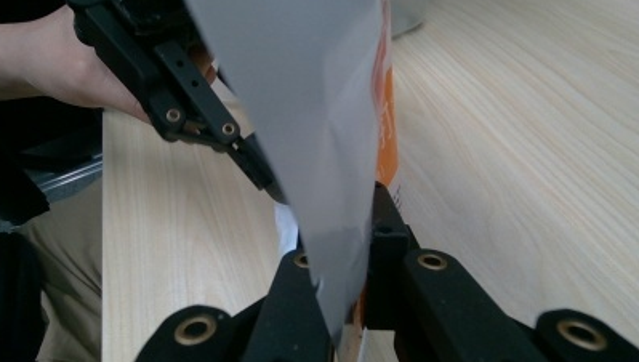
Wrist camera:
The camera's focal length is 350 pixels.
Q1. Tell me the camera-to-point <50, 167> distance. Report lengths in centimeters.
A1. 119.0

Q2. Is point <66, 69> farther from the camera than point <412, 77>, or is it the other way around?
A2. point <412, 77>

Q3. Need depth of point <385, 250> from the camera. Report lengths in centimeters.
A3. 7.5

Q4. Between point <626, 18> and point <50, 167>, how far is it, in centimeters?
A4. 149.9

